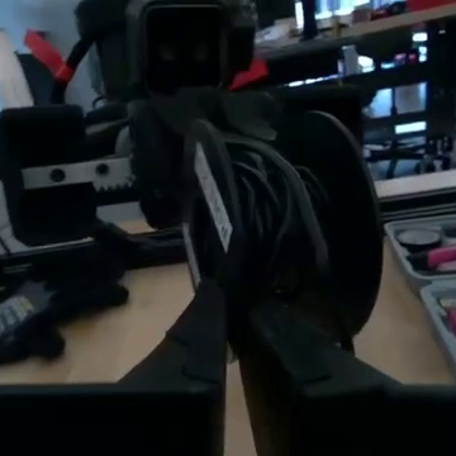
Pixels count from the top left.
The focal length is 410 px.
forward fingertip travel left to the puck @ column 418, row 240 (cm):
28.7
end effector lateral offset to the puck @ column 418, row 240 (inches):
8.5 right
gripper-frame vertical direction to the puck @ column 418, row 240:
down
